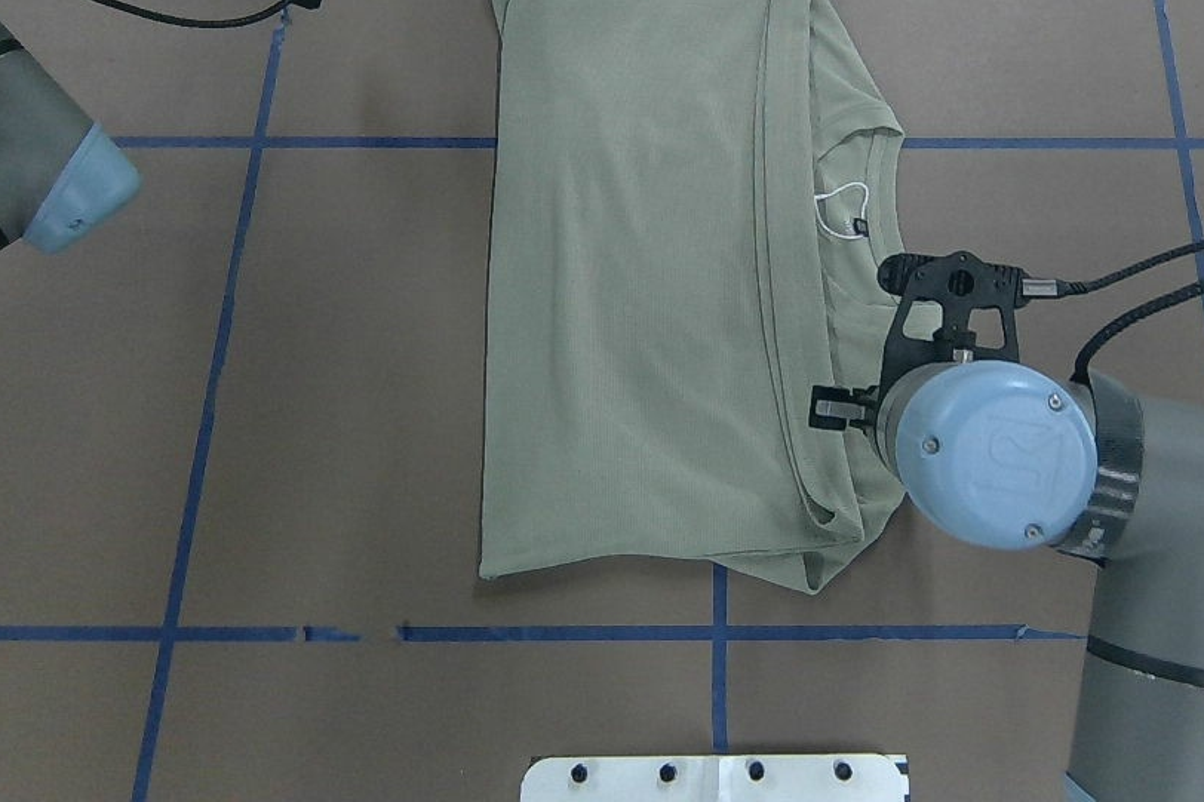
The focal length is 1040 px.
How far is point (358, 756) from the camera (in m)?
0.727
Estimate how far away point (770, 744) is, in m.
0.730
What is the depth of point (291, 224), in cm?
86.5
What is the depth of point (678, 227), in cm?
86.0
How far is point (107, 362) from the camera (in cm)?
82.4
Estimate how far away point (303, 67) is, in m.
0.924
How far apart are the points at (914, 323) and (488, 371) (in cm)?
34.0
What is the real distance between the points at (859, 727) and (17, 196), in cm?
63.5
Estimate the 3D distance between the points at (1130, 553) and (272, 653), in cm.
61.2
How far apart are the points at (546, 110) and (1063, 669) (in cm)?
60.5
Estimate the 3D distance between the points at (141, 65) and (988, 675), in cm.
87.8
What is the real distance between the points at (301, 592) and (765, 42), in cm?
58.3
